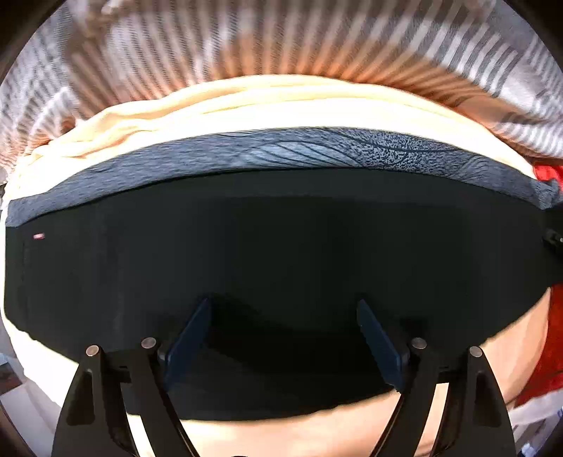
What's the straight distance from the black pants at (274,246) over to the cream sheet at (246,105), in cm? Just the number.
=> 7.3
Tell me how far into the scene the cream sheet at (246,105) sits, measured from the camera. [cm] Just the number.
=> 8.5
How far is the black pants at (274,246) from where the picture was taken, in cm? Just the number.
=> 11.6
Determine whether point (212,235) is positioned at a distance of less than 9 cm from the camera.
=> nope
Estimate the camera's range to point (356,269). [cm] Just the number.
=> 11.2
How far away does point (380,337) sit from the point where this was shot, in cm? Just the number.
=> 7.6
